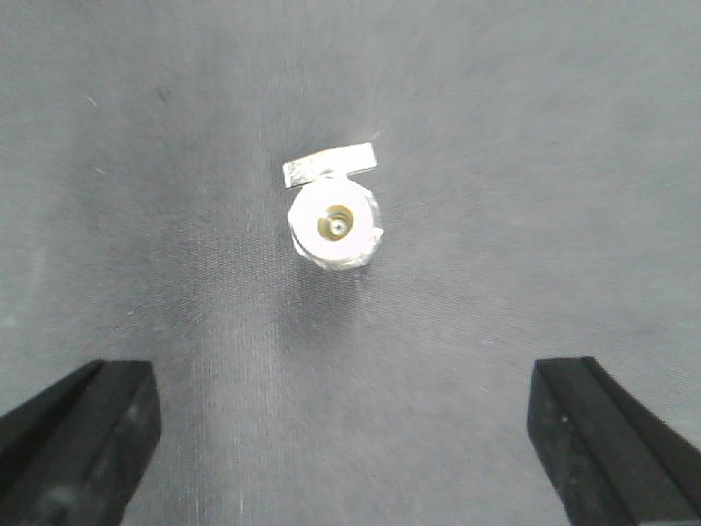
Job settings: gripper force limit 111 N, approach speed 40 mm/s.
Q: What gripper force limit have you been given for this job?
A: My gripper force limit is 111 N.
Q: Between the point at [400, 158] and the point at [548, 164], how far is it? Answer in a sentence.
A: The Euclidean distance from the point at [548, 164] to the point at [400, 158] measures 8.1 centimetres.
Q: Given the point at [151, 373] and the point at [454, 261], return the one farther from the camera. Answer in a sentence.
A: Of the point at [151, 373] and the point at [454, 261], the camera is farther from the point at [454, 261].
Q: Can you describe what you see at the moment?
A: A small silvery metal fitting with a round, hollow body and a flat bar beside it lies on dark grey fabric, with two black gripper fingers showing at the lower corners.
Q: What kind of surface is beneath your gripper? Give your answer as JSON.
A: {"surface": "dark grey woven fabric"}
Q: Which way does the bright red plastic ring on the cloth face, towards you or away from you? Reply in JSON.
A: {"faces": "towards you", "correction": "the ring is not bright red plastic; it is whitish and silvery, and looks metallic"}
Q: Range to the point at [548, 164]? Tell me briefly.
A: The point at [548, 164] sits 29.9 centimetres from the camera.
Q: Quick one: depth of the point at [657, 105]? Answer in a sentence.
A: The camera is separated from the point at [657, 105] by 30.0 centimetres.
